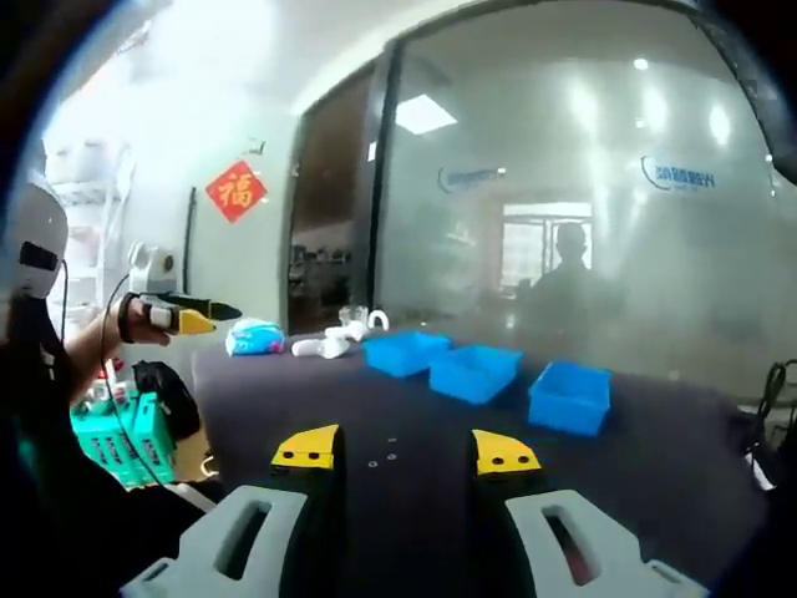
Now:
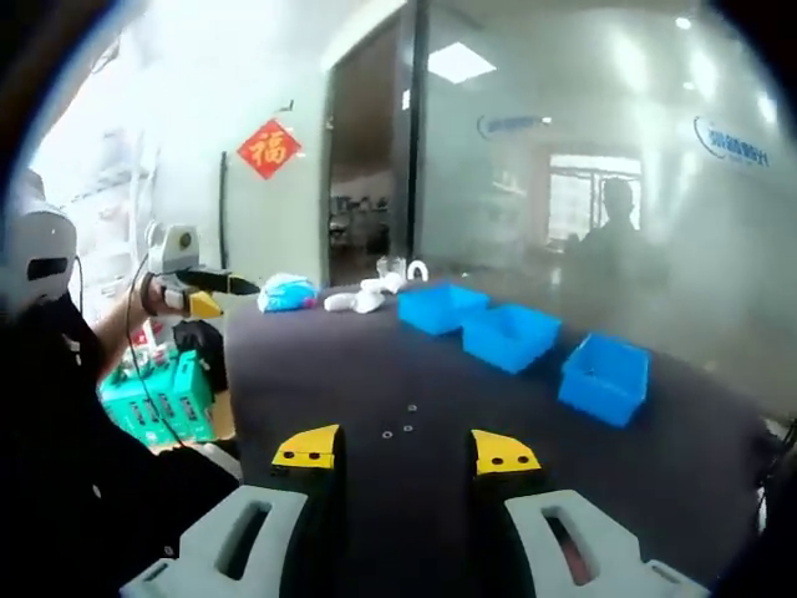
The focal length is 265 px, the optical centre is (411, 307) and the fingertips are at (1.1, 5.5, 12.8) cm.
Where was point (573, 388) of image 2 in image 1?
[541, 407]
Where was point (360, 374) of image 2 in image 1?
[336, 412]
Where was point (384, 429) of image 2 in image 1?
[369, 459]
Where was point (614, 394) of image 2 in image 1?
[581, 406]
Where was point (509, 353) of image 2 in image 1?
[476, 386]
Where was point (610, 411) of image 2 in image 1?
[579, 423]
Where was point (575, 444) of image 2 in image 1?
[551, 454]
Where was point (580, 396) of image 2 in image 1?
[549, 414]
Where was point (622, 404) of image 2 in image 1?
[590, 414]
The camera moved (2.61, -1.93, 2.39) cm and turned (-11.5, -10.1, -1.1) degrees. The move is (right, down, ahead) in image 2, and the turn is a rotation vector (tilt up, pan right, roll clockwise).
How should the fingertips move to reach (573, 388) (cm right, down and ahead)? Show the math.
Match in image 1: (541, 407)
Lens distortion: too large to triangulate
Estimated depth ≈ 27.8 cm
Right of the camera ≈ 20.4 cm
Down from the camera ≈ 10.1 cm
Offset = (right, down, depth) - fingertips = (20.4, 10.1, 27.8) - (1.1, 5.5, 12.8) = (19.3, 4.6, 15.0) cm
If I closed now, would that point be between the fingertips? no
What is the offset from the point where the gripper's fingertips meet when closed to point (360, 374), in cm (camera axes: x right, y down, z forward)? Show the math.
Match in image 1: (336, 412)
Lens distortion: too large to triangulate
Estimated depth ≈ 35.6 cm
Right of the camera ≈ -7.2 cm
Down from the camera ≈ 9.3 cm
Offset = (right, down, depth) - fingertips = (-7.2, 9.3, 35.6) - (1.1, 5.5, 12.8) = (-8.3, 3.8, 22.8) cm
If I closed now, would that point be between the fingertips? no
